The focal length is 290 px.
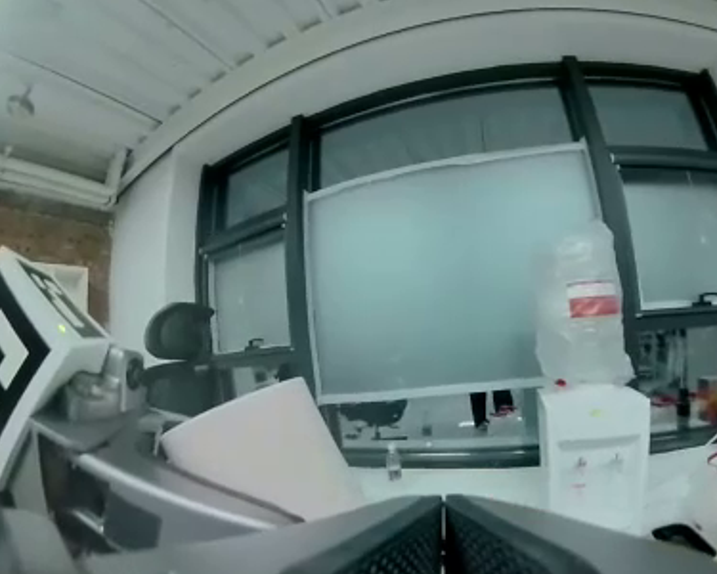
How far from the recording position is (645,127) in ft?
3.573

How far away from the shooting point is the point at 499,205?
53.00 inches

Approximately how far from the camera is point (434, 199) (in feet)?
4.945

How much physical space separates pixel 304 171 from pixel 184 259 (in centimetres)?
107.3

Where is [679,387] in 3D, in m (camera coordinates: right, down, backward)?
(1.704, 0.454, -0.880)

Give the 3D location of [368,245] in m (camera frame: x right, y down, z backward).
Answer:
(0.049, -0.227, -1.647)

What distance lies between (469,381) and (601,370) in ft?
2.471

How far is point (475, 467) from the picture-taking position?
3.759 ft

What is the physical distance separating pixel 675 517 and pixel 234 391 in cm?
268.4

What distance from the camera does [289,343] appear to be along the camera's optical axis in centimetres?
177.8

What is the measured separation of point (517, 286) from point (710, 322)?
0.997m

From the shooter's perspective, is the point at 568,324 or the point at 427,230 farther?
the point at 427,230

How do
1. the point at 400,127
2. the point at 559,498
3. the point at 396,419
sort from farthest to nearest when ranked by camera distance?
1. the point at 400,127
2. the point at 396,419
3. the point at 559,498

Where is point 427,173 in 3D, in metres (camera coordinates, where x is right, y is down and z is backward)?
(0.346, -0.628, -1.551)

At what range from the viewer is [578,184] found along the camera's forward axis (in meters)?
1.181

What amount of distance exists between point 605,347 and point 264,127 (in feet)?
7.703

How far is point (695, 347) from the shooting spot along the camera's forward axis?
2.824 ft

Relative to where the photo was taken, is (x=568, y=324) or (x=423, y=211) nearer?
(x=568, y=324)

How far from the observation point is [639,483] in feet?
1.373

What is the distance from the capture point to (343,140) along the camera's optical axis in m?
1.964

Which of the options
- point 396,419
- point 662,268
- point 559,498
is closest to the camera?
point 559,498

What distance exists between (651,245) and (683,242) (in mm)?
196

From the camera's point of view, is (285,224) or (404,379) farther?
(285,224)
